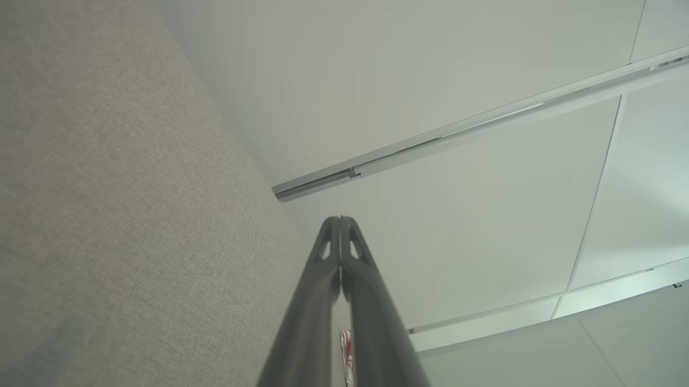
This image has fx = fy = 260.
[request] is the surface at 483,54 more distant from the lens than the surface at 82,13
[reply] yes
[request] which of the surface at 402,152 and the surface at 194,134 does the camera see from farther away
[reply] the surface at 402,152
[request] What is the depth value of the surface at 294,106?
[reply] approximately 25.4 inches
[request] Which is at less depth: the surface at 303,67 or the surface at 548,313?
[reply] the surface at 303,67
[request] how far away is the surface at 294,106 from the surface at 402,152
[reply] approximately 12.7 inches
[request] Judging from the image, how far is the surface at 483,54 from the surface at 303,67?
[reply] approximately 16.4 inches
